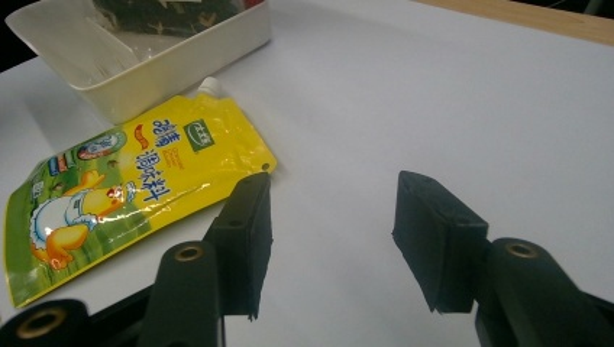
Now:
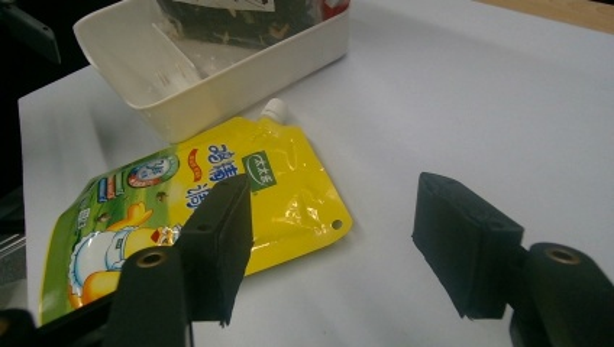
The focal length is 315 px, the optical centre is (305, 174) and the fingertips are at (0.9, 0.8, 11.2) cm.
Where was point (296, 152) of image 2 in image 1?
[230, 119]
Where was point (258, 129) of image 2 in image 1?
[196, 103]
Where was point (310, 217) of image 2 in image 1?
[243, 163]
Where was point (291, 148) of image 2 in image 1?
[226, 116]
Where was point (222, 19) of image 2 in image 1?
[154, 10]
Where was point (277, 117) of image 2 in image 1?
[212, 92]
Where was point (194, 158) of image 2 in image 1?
[140, 132]
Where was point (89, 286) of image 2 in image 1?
[52, 241]
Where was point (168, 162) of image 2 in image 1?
[116, 137]
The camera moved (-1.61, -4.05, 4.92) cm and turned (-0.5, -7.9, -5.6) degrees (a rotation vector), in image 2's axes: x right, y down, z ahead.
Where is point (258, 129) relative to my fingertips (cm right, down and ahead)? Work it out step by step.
Match in image 1: (196, 103)
Lens distortion: small
Corrected for the turn = (196, 103) rotated by (0.5, 7.9, 5.6) degrees = (250, 95)
Disparity in y = 95 − 129 = -34 px
Pixels from centre = 95 − 174 = -79 px
Depth = (focal length × move down − pixels from centre × move ahead) ÷ disparity = (315 × (-4.05) − (-79) × 4.92) ÷ (-34) = (-1275.75 − (-388.68)) ÷ (-34) = -887.07 ÷ (-34) = 26.1 cm
Right of the camera = (x − centre x) × depth ÷ focal length = (258 − 305) × 26.1 ÷ 315 = -3.9 cm
Down from the camera = (y − centre y) × depth ÷ focal length = (129 − 174) × 26.1 ÷ 315 = -3.7 cm
Offset = (right, down, depth) − fingertips = (-3.9, -3.7, 26.1) − (0.9, 0.8, 11.2) = (-4.8, -4.5, 14.9) cm
Would the fingertips close on that exact spot? no
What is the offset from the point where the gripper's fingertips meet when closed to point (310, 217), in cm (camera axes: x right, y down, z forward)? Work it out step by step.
Match in image 1: (243, 163)
Lens distortion: small
Corrected for the turn = (243, 163) rotated by (0.5, 7.9, 5.6) degrees = (289, 157)
Disparity in y = 157 − 217 = -60 px
Pixels from centre = 157 − 174 = -17 px
Depth = (focal length × move down − pixels from centre × move ahead) ÷ disparity = (315 × (-4.05) − (-17) × 4.92) ÷ (-60) = (-1275.75 − (-83.64)) ÷ (-60) = -1192.11 ÷ (-60) = 19.9 cm
Right of the camera = (x − centre x) × depth ÷ focal length = (310 − 305) × 19.9 ÷ 315 = 0.3 cm
Down from the camera = (y − centre y) × depth ÷ focal length = (217 − 174) × 19.9 ÷ 315 = 2.7 cm
Offset = (right, down, depth) − fingertips = (0.3, 2.7, 19.9) − (0.9, 0.8, 11.2) = (-0.6, 1.9, 8.7) cm
Would the fingertips close on that exact spot? no
